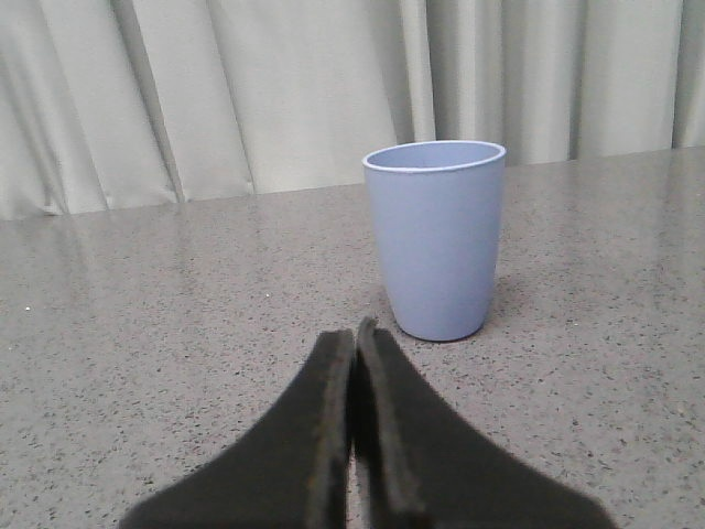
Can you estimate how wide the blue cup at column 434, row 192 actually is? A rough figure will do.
0.07 meters

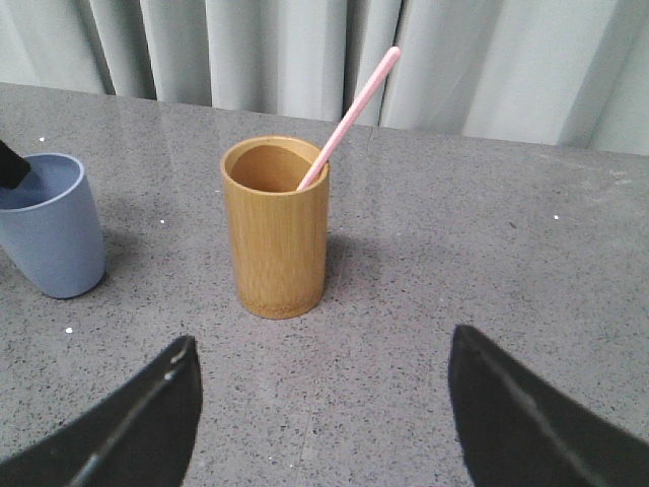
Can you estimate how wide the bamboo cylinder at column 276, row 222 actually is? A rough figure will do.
0.07 meters

